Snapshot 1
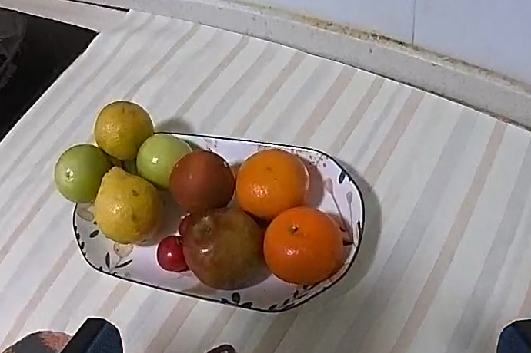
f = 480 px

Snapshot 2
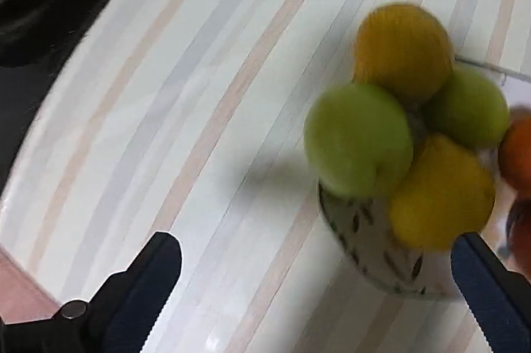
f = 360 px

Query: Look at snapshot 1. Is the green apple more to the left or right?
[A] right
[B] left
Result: [B] left
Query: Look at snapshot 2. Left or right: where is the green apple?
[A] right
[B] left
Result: [A] right
